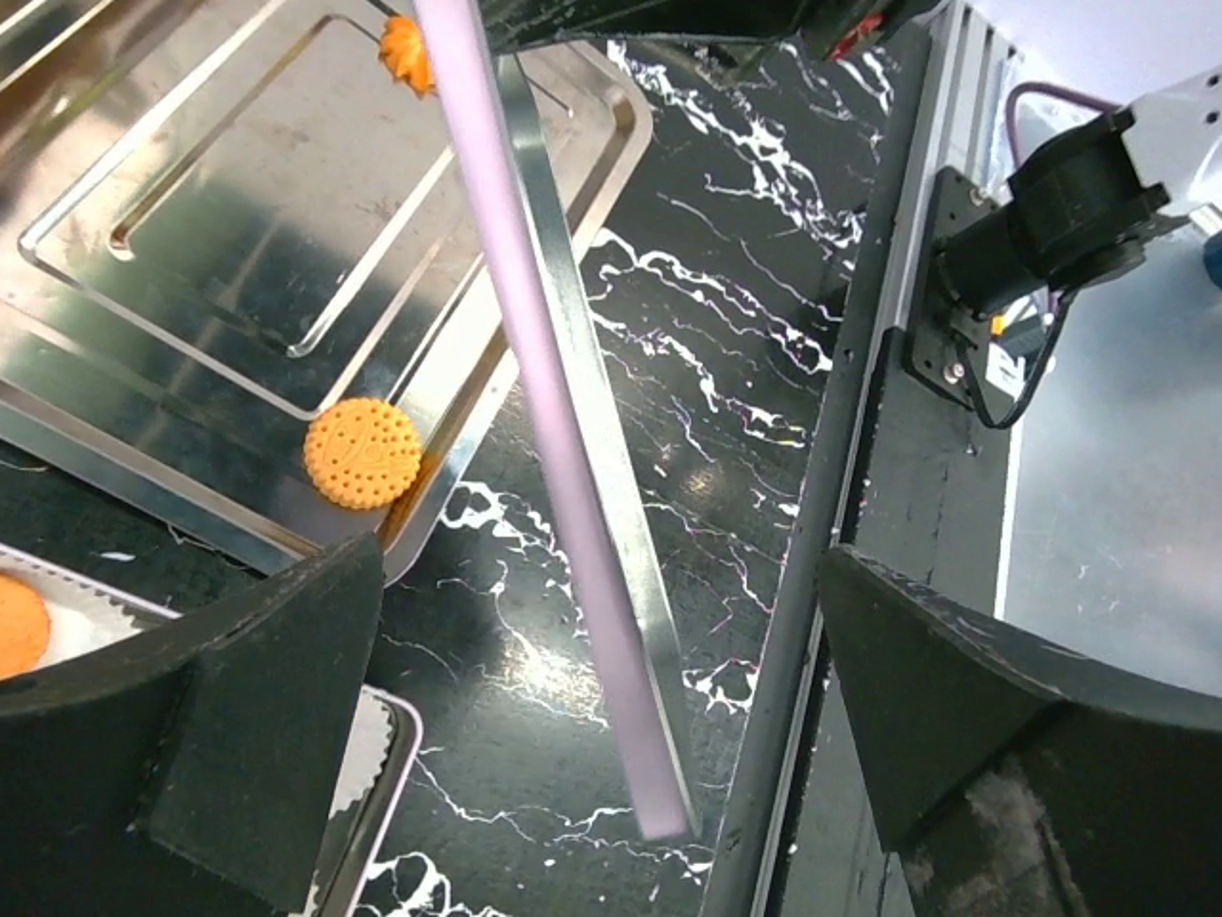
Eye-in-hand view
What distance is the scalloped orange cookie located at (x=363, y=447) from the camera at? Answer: Approximately 318 millimeters.
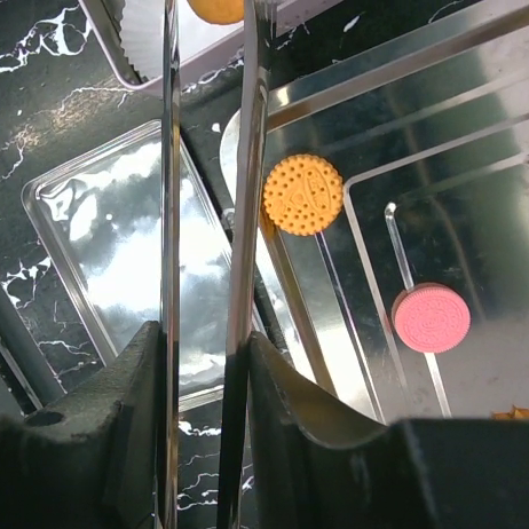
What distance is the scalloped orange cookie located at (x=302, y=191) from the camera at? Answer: Approximately 271 millimeters.
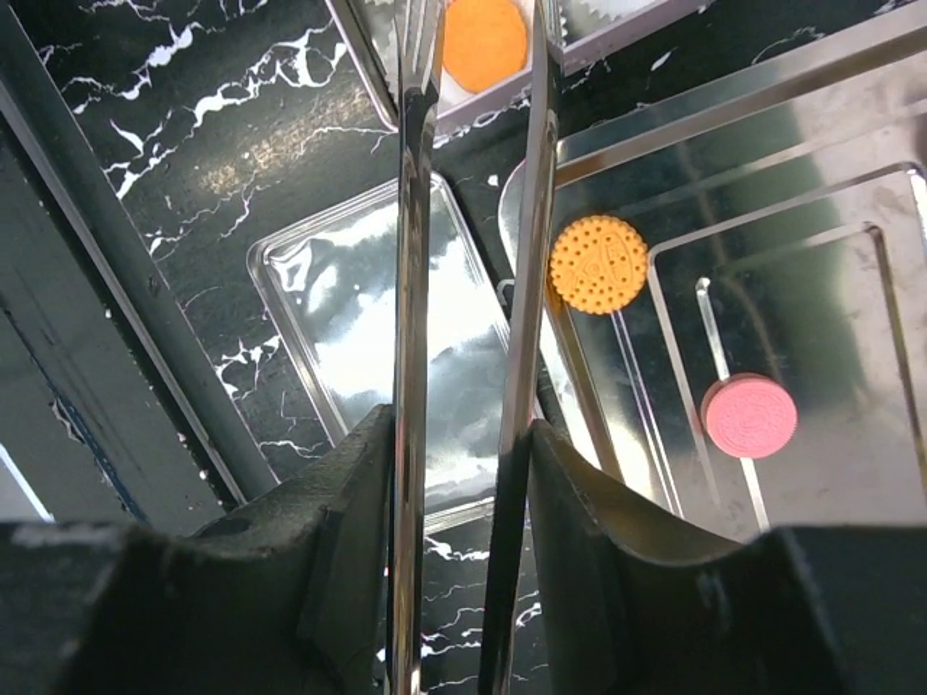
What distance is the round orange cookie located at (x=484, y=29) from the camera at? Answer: Approximately 260 millimeters.
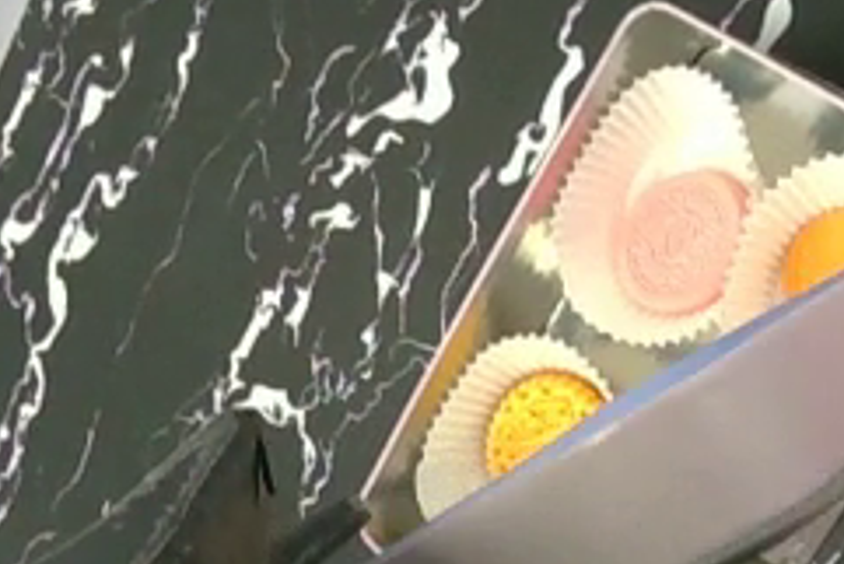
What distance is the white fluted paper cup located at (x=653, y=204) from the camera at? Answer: Approximately 422 millimeters.
